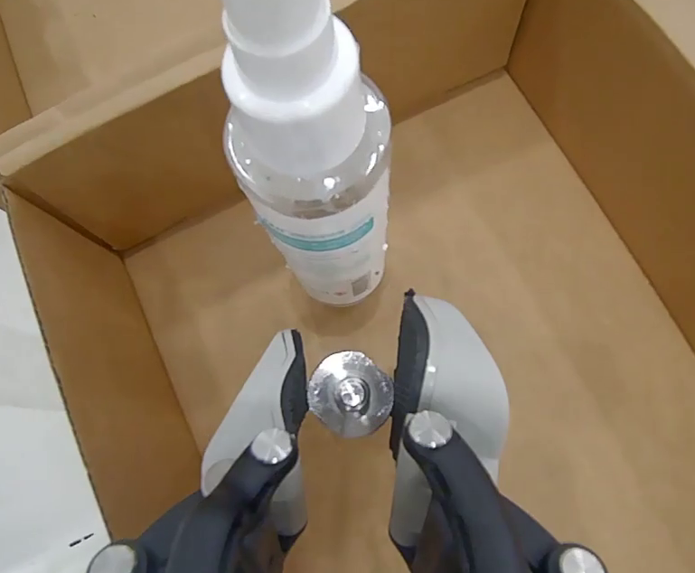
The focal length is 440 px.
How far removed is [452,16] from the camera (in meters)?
0.17

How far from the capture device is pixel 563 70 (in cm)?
18.0

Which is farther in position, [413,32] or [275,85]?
[413,32]

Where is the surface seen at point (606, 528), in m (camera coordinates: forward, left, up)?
(0.153, -0.101, -0.094)

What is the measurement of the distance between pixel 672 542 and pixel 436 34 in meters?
0.22

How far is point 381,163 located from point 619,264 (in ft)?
0.45

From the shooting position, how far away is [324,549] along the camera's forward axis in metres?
0.16

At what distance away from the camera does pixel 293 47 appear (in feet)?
0.24

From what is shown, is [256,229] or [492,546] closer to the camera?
[492,546]

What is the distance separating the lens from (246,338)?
0.19 m

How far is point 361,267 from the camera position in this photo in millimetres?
145

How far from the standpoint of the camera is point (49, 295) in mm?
137

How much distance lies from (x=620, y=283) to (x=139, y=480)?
19.8 centimetres

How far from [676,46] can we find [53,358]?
213mm

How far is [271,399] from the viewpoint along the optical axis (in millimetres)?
99

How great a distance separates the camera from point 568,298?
18.0 centimetres

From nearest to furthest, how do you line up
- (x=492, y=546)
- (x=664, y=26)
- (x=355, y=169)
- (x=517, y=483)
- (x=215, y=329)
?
(x=492, y=546)
(x=355, y=169)
(x=664, y=26)
(x=517, y=483)
(x=215, y=329)

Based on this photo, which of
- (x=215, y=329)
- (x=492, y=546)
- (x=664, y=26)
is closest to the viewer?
(x=492, y=546)

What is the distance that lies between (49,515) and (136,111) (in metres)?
0.17

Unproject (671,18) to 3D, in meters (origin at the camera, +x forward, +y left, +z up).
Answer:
(0.139, -0.106, 0.089)

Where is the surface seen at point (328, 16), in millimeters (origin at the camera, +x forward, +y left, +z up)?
(74, 3, 44)

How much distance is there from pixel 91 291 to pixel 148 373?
3.7 centimetres

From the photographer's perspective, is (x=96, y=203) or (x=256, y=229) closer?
(x=96, y=203)
